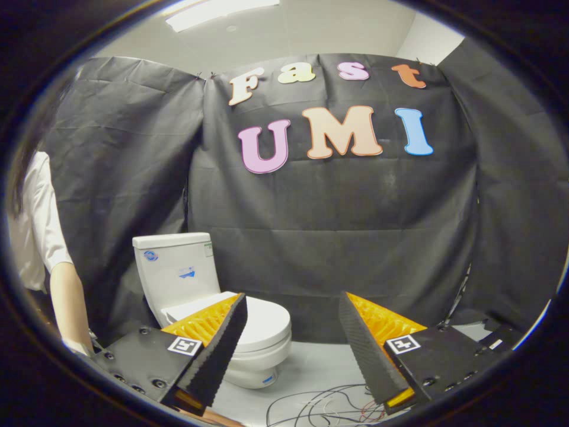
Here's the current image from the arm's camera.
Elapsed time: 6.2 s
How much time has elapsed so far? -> 6.2 s
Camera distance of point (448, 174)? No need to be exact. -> 628 millimeters.
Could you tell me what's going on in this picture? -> A two-fingered gripper faces a white toilet in front of black cloth decorated with colourful letters, with part of a person visible at the left.
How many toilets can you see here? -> One
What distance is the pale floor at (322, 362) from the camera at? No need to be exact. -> 596 millimeters.
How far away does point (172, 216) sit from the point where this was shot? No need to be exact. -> 920 millimeters.
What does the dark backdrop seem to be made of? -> Black fabric
